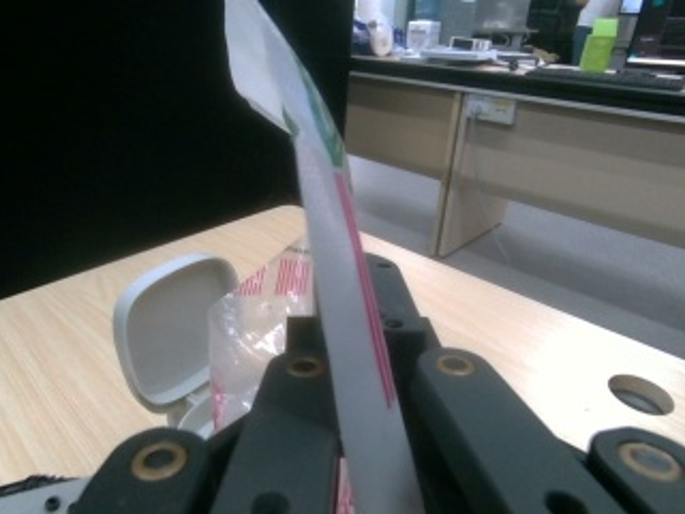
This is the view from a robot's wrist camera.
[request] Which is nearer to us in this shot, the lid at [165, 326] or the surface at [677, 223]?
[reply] the lid at [165, 326]
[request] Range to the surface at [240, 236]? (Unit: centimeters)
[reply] 66.5 centimeters
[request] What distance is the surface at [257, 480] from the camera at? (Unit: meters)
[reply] 0.051 meters
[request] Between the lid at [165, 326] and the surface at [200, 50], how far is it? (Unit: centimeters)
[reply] 85.9 centimeters
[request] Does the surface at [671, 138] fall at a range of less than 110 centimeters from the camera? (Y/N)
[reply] N
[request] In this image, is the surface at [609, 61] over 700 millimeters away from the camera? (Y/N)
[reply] Y
